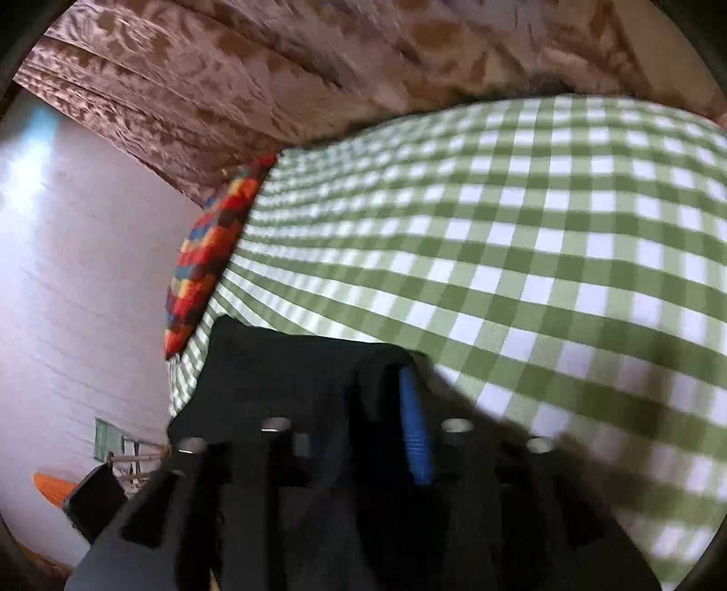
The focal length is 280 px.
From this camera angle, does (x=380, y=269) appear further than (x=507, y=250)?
Yes

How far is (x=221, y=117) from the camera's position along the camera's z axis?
1.313 ft

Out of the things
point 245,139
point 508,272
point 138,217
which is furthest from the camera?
point 138,217

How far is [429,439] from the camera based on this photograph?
8.2 centimetres

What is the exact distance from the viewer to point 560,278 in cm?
10.9

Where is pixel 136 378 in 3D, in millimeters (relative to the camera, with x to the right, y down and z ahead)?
(-1548, 507, 1379)

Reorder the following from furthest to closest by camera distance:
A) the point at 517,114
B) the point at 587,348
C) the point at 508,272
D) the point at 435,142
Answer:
the point at 435,142, the point at 517,114, the point at 508,272, the point at 587,348

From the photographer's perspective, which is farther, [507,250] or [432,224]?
[432,224]

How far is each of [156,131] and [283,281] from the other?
23.89 inches

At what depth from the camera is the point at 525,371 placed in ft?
0.345

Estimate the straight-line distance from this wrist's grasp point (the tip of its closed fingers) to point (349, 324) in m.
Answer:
0.067

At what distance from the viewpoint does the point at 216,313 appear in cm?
42.2

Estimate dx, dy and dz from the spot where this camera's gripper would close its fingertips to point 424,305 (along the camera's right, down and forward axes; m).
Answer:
(0.034, -0.035, 0.028)

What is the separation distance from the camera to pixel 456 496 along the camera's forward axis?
2.14 inches

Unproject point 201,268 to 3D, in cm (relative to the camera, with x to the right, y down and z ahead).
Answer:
(-30.0, -6.5, 45.1)

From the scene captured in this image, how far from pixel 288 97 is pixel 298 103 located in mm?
17

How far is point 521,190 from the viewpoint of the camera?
141mm

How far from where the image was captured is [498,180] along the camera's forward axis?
0.155m

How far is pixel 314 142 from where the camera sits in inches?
16.19

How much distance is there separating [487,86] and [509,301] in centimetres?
21.2

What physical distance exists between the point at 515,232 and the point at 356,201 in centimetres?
16.0

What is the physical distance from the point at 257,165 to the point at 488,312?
52.0cm

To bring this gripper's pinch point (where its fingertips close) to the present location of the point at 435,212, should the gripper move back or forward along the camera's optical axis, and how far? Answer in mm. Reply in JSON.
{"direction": "forward", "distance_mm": 51}

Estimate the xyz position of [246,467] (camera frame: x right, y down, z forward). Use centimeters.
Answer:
(-3.2, 4.5, 6.2)

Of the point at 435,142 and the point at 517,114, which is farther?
the point at 435,142

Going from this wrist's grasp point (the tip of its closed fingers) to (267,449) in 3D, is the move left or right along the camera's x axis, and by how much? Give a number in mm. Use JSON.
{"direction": "left", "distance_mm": 30}

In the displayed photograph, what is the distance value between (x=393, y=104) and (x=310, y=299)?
0.246 m
